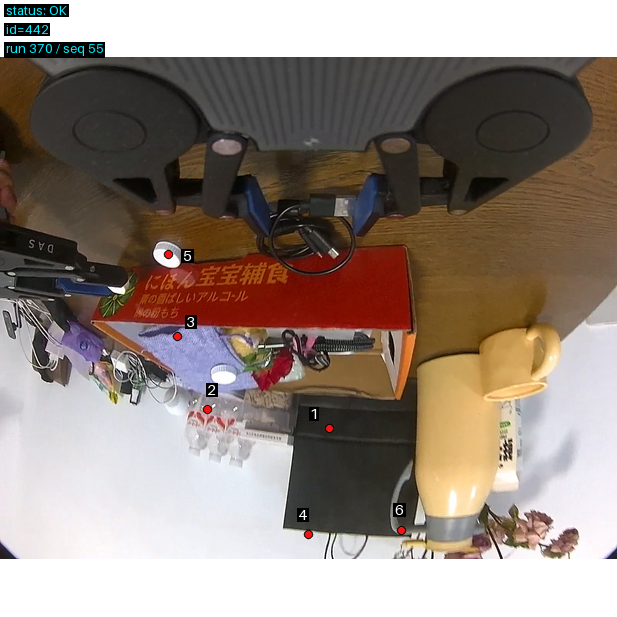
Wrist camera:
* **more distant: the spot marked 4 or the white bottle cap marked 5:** the spot marked 4
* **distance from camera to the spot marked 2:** 66 centimetres
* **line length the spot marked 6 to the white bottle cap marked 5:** 49 centimetres
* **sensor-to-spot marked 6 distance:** 32 centimetres
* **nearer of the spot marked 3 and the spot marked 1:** the spot marked 3
